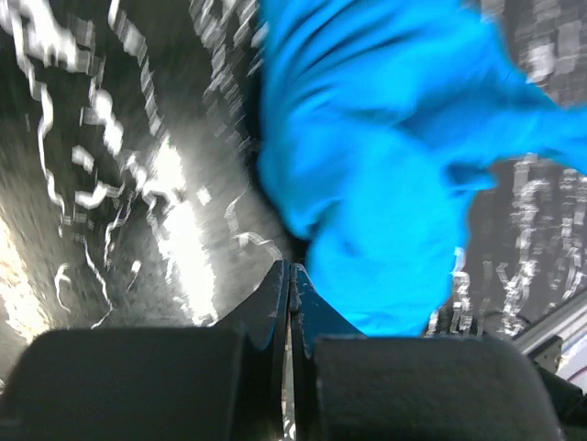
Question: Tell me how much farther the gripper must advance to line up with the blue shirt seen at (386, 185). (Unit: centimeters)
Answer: Around 7.7 cm

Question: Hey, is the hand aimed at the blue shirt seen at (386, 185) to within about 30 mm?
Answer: No

